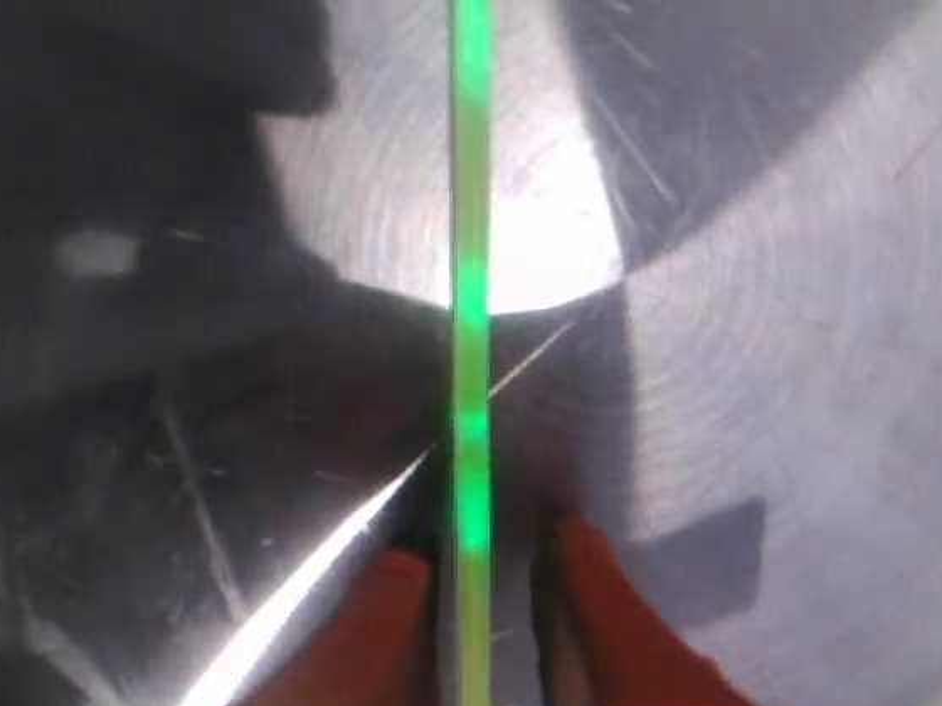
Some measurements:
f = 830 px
the plate located at <803, 335> left or right of hand = right
the plate located at <803, 335> camera distance = 12.0 centimetres
